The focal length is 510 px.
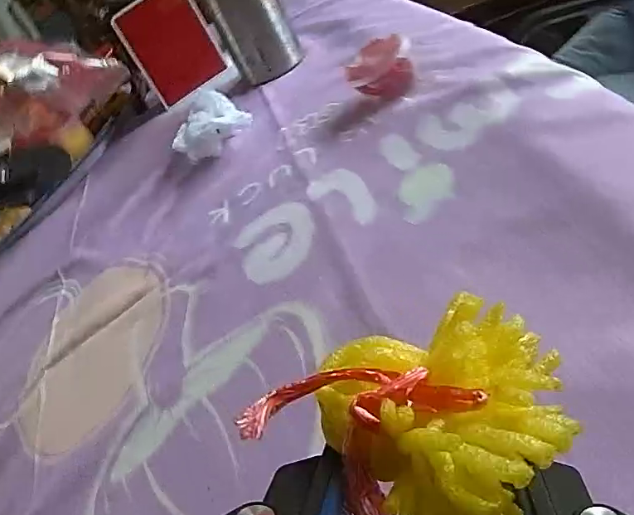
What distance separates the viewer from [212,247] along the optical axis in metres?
0.332

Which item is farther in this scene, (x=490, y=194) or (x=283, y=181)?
(x=283, y=181)

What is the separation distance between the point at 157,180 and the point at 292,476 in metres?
0.410

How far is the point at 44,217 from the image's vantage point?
589 millimetres

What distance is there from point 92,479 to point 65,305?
18.8cm

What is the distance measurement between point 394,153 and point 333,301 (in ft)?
0.367

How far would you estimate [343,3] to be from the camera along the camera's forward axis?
1.889 feet

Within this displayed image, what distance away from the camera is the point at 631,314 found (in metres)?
0.157

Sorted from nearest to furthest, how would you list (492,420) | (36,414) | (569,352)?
(492,420) < (569,352) < (36,414)

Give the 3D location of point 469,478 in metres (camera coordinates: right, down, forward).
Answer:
(0.024, 0.036, 0.075)

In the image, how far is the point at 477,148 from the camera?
26.7cm

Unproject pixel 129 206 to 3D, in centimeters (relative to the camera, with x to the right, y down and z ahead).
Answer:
(-17.6, -4.9, 45.2)

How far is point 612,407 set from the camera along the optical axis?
13.8 centimetres

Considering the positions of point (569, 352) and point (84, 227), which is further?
point (84, 227)

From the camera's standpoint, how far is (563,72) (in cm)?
27.4

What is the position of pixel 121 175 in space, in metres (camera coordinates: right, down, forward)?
(-0.219, -0.091, 0.532)

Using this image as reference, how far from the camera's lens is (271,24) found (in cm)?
47.7

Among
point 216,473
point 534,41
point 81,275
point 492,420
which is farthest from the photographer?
point 534,41

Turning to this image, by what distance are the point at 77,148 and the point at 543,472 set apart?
65.4cm

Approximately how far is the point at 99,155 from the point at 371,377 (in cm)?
64.0

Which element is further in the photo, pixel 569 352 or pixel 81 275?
pixel 81 275

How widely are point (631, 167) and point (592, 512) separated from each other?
18.7cm

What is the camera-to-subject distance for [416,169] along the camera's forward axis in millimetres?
284
